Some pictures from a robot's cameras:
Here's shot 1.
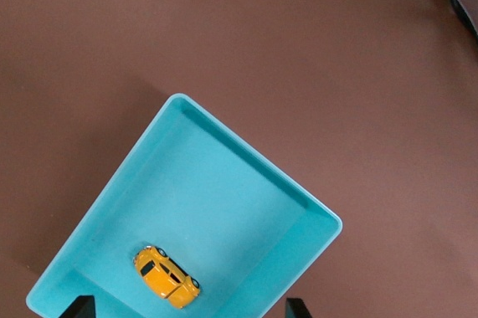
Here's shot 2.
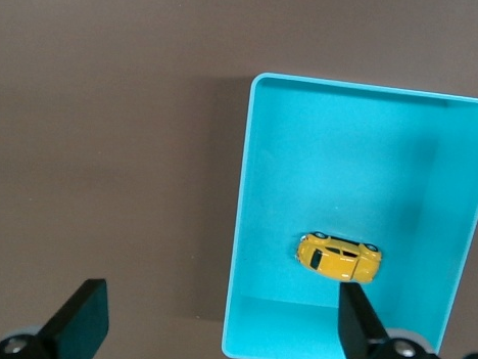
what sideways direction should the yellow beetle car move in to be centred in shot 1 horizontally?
right
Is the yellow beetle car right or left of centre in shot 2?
right
